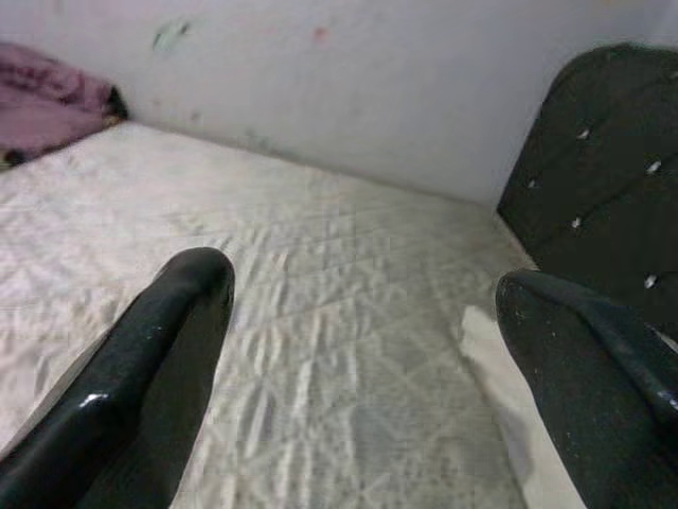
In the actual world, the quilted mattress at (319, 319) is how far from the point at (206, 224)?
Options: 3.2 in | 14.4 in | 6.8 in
14.4 in
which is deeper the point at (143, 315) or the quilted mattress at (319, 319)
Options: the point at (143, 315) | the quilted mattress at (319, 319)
the quilted mattress at (319, 319)
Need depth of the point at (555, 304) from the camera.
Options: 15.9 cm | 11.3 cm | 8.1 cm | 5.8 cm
8.1 cm
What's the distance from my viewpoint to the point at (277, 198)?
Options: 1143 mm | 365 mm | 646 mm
1143 mm
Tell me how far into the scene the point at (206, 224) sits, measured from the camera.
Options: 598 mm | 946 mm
946 mm
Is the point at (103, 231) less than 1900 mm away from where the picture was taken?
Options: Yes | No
Yes
